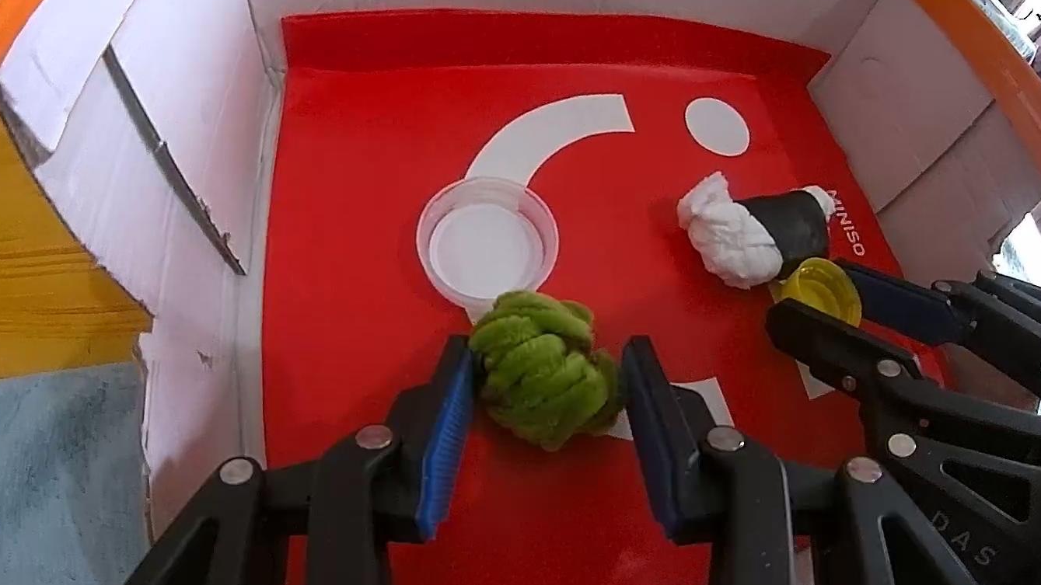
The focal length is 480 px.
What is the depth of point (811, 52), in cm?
20.9
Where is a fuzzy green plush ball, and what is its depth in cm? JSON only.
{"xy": [546, 381], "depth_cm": 10.3}
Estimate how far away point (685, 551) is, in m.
0.11
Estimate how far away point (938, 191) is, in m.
0.16
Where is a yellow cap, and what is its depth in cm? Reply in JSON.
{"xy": [818, 283], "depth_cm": 15.0}
